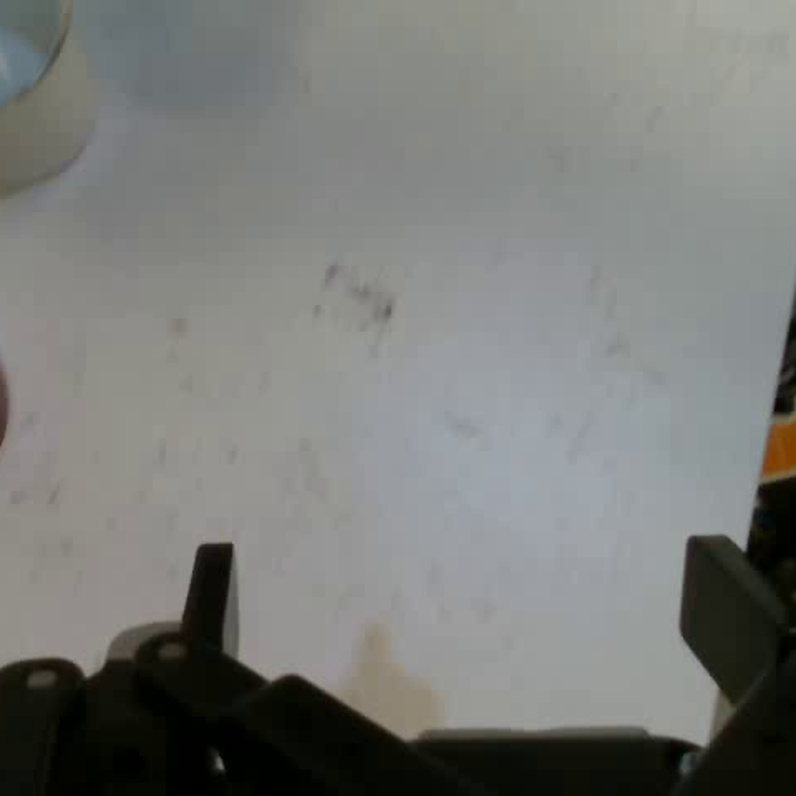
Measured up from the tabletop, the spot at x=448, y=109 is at 0 centimetres.
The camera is 43 centimetres above the tabletop.
